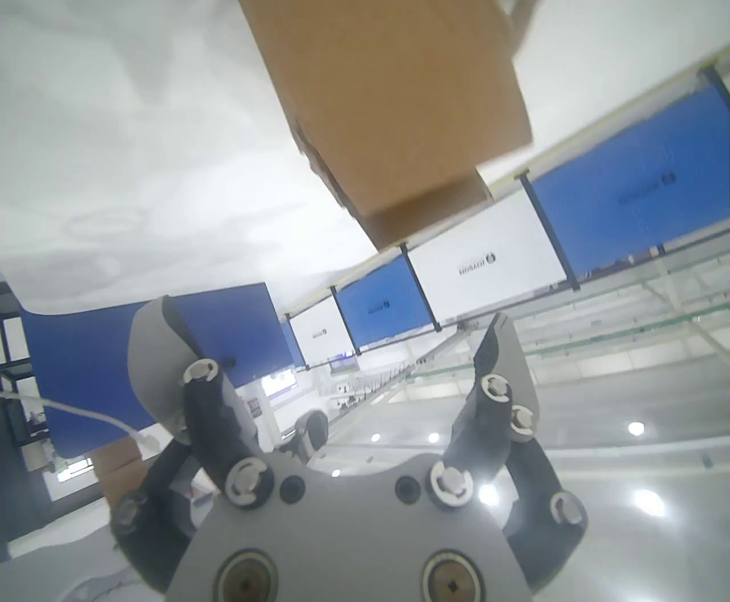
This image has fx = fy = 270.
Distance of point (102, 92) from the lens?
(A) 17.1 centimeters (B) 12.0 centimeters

B

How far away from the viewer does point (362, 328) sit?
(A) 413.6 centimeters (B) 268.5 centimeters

A

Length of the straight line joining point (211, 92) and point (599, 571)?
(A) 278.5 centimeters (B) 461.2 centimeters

B

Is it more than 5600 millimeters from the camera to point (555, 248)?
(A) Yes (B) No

B

